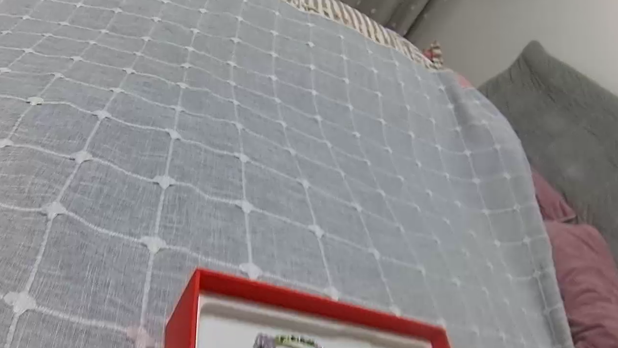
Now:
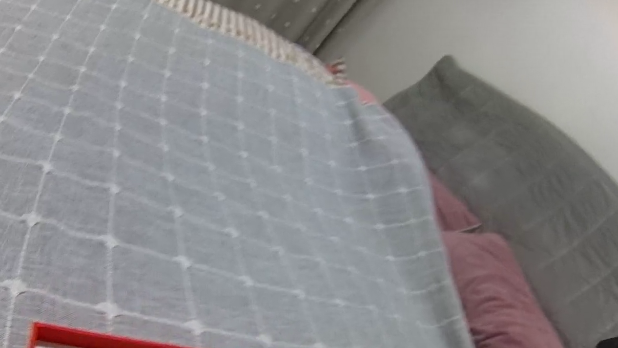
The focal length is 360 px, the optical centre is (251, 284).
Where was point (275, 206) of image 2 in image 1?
[391, 185]
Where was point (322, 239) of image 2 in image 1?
[436, 220]
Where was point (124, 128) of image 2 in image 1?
[241, 104]
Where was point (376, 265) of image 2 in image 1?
[485, 249]
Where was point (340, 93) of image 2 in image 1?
[440, 77]
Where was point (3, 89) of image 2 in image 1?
[114, 64]
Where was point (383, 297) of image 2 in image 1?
[494, 281]
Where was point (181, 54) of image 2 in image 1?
[285, 36]
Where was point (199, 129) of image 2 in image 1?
[312, 108]
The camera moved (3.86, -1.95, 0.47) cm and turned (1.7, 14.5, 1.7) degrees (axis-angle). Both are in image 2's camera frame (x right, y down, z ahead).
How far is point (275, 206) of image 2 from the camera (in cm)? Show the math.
Match in image 1: (391, 185)
Lens distortion: too large to triangulate
Depth ≈ 53.1 cm
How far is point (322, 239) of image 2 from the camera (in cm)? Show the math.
Match in image 1: (436, 220)
Lens distortion: too large to triangulate
Depth ≈ 54.8 cm
